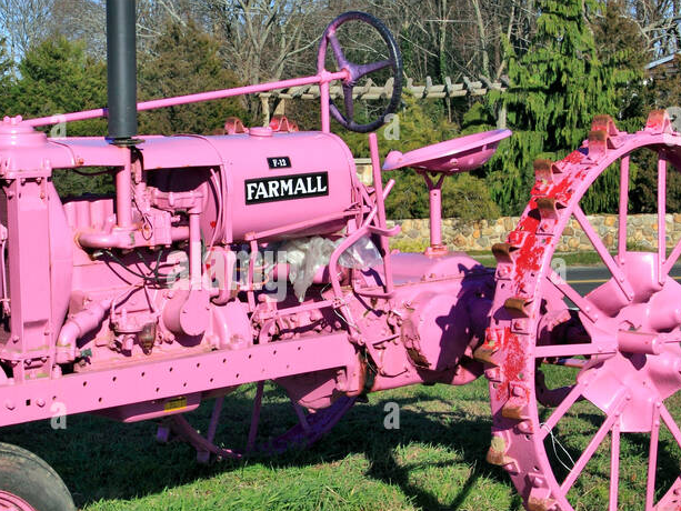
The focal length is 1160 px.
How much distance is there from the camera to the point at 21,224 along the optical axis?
15.0 feet

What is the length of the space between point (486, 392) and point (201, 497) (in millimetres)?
3777

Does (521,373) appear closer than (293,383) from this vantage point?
Yes

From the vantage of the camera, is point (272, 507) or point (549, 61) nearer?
point (272, 507)

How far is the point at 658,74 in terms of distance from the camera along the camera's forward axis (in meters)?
25.8

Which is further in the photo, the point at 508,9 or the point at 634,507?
the point at 508,9

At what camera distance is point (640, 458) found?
6816 mm

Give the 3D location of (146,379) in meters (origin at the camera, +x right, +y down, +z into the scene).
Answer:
(-0.81, 0.52, 4.79)

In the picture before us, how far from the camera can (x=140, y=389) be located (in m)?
4.77

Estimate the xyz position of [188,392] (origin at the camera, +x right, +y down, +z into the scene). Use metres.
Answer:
(-0.66, 0.59, 4.96)

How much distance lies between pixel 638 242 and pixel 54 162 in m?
18.1

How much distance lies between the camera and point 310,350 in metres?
5.44

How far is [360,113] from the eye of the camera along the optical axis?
28846mm

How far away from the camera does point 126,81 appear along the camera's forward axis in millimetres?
4694

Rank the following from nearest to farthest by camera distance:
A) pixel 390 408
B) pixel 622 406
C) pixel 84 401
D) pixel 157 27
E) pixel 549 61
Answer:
pixel 84 401, pixel 622 406, pixel 390 408, pixel 549 61, pixel 157 27

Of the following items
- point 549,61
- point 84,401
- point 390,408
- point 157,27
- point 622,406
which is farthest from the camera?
point 157,27

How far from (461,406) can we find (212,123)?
13653 mm

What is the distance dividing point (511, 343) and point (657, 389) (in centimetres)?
121

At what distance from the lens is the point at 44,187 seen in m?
4.70

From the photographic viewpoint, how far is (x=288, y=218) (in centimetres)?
562

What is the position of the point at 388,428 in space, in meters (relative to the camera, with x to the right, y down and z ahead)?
(0.32, 1.15, 7.73)

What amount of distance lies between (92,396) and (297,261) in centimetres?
152

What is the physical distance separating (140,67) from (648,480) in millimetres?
21274
